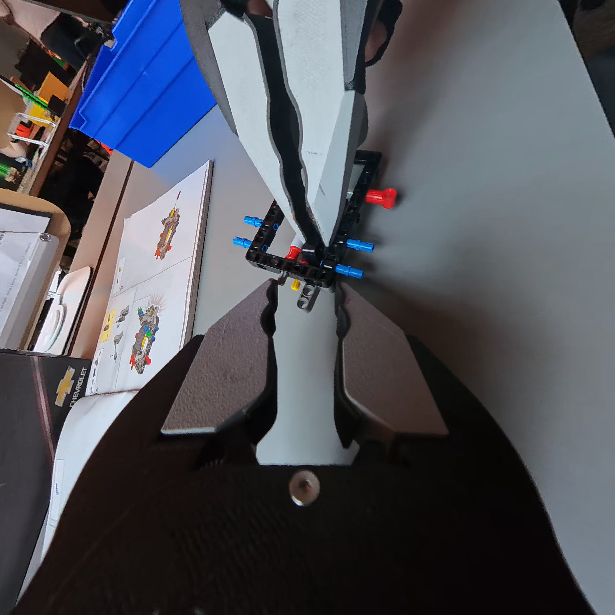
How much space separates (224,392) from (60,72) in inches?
174.50

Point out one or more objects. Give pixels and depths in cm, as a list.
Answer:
- red pin (381,196): 14.8 cm
- grey table (482,233): 12.8 cm
- blue bin (143,93): 33.4 cm
- black box (30,416): 28.2 cm
- open instruction booklet (159,266): 30.2 cm

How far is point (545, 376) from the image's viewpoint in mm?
101

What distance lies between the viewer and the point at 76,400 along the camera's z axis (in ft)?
1.03

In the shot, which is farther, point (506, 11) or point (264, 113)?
point (506, 11)

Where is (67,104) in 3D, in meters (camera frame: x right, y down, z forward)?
(-1.330, -1.124, 1.431)

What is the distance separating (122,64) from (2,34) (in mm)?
5027

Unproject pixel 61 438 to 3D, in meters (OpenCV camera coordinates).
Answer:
(-0.270, 0.144, 0.283)

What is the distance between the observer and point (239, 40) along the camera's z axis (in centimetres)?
10.7

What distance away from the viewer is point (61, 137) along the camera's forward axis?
1.39 meters

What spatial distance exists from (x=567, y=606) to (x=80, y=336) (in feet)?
1.71

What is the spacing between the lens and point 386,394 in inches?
2.85

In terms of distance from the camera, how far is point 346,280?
163 mm

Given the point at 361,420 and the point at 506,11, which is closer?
the point at 361,420

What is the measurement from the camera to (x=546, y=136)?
12.4cm

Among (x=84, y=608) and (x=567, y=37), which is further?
(x=567, y=37)

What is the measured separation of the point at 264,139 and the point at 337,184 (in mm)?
42

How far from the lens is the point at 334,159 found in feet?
0.36
